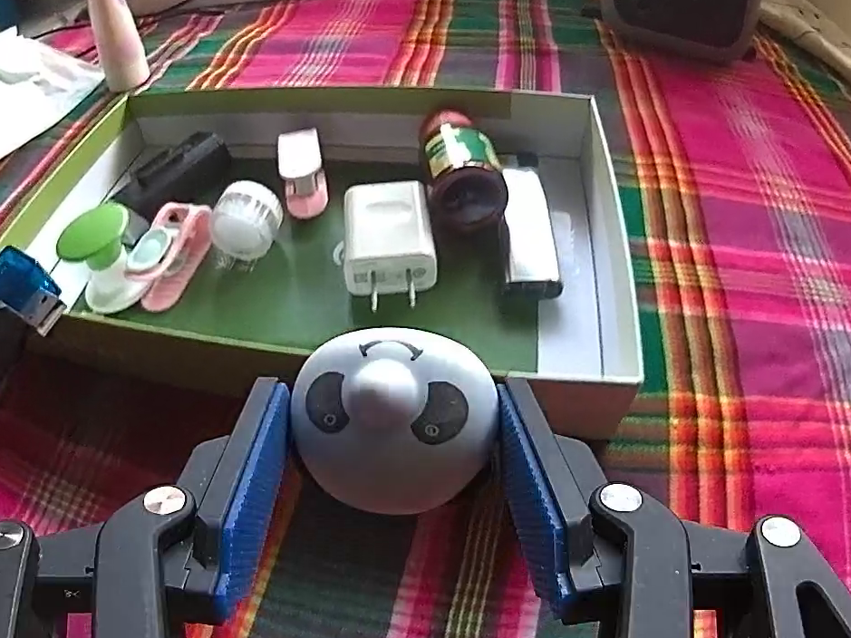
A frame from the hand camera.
The grey panda-faced round toy is fixed. To meet it, should the white ball go farther from the camera or closer to the camera? Reply with one of those two words.
Answer:
Closer
Would the white ball be narrow enough to fit between fingers spread 10 mm apart?
Answer:
No
Would you say the grey panda-faced round toy is closer to the viewer than the brown bottle, or farther from the viewer?
Answer:
Closer
In the photo, does the plaid cloth at (797, 279) lie right or left of the white ball?
Answer:
Right
Is the grey panda-faced round toy thinner than 70 mm in width?
Answer:
Yes
Given a maximum jaw aperture of 80 mm, is the white charger narrow enough to be grasped between the jaws?
Answer:
Yes
